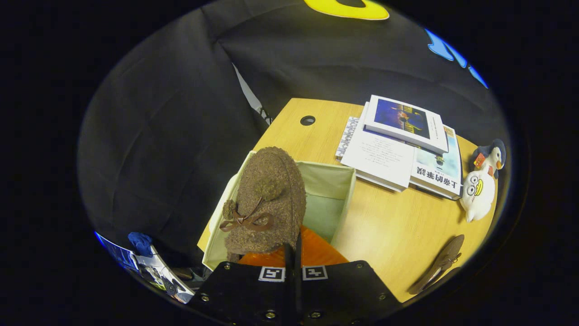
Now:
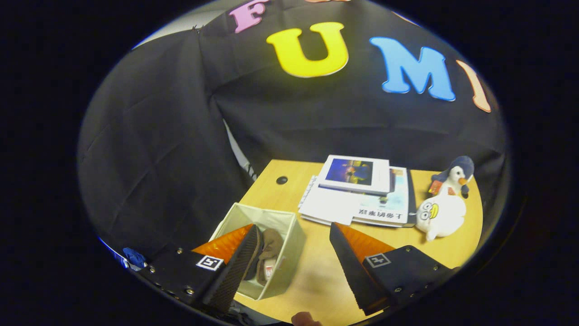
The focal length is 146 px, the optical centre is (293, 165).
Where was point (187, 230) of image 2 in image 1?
[193, 192]
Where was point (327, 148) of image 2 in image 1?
[364, 89]
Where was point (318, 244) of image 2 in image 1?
[362, 210]
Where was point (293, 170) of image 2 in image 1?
[320, 109]
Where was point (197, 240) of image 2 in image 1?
[207, 201]
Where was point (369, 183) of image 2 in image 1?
[427, 135]
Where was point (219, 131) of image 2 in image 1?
[227, 74]
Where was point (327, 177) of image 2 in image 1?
[376, 119]
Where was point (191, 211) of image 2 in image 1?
[196, 169]
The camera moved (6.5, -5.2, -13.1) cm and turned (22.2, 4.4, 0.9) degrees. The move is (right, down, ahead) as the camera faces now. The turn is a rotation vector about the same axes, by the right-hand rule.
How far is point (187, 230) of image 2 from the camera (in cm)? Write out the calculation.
Match in image 1: (193, 192)
Lens distortion: too large to triangulate
Estimated depth ≈ 62.7 cm
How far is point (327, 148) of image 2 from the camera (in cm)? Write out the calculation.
Match in image 1: (364, 89)
Lens distortion: too large to triangulate
Estimated depth ≈ 66.3 cm
